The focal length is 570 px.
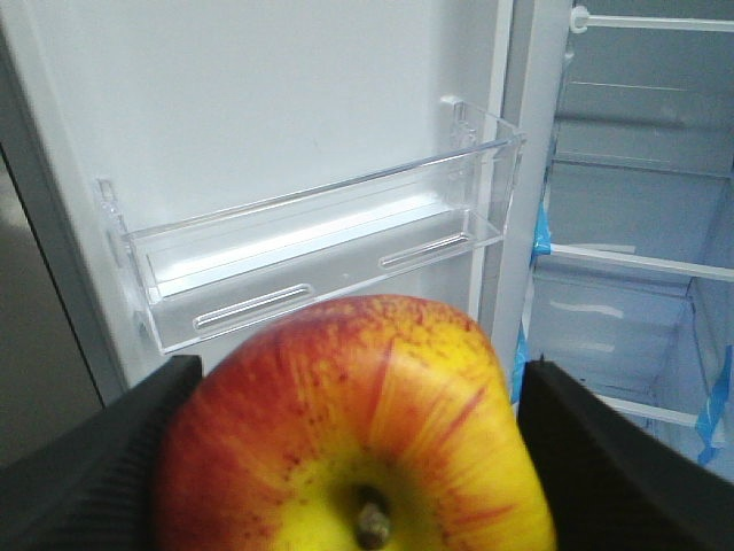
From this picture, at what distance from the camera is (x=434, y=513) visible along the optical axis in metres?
0.09

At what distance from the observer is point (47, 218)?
33.4 cm

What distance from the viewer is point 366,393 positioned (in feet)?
0.29

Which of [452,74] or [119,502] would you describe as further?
[452,74]

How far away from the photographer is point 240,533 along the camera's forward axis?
0.08m

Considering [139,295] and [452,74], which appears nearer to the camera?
[139,295]

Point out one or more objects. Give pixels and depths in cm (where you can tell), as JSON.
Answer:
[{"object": "clear bin", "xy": [320, 247]}, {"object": "apple", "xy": [357, 442], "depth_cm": 8.7}]

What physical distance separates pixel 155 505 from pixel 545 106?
505mm

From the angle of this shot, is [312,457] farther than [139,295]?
No

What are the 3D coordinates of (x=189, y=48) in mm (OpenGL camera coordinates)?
(-103, 118, -332)

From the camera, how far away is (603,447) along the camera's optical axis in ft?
0.28

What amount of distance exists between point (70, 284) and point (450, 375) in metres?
0.34

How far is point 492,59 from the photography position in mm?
417

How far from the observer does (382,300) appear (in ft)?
0.34

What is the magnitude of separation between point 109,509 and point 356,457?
1.37 inches

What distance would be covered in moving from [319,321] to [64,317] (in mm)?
340

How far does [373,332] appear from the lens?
94 millimetres

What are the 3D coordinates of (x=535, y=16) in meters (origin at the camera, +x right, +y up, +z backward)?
(0.131, 0.187, -0.457)
